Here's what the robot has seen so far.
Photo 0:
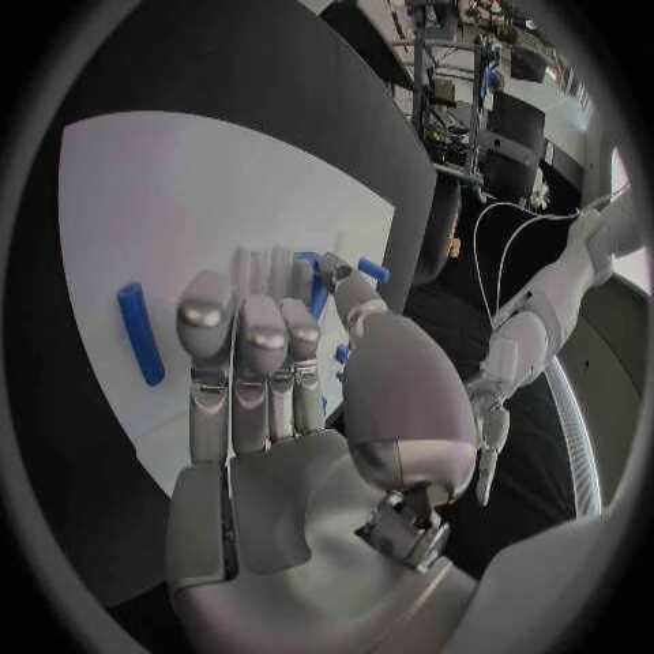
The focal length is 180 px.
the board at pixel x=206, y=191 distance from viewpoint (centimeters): 8.6
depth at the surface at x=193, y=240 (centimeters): 9.1
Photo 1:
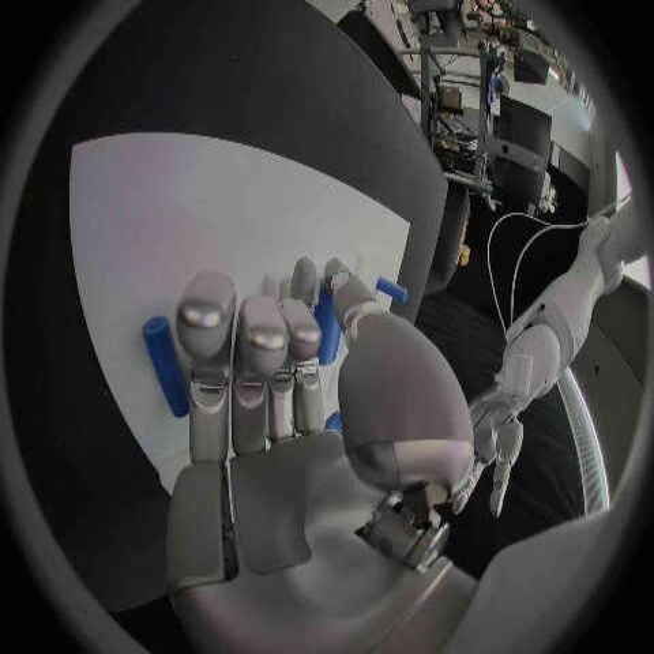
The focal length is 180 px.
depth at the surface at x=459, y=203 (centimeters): 95.5
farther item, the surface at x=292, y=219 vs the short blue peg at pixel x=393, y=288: short blue peg at pixel x=393, y=288
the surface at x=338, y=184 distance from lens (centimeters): 13.9
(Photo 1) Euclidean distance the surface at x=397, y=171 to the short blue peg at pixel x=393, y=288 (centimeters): 13.1
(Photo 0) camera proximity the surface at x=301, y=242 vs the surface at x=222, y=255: surface at x=222, y=255
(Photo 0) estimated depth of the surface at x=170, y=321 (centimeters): 9.5
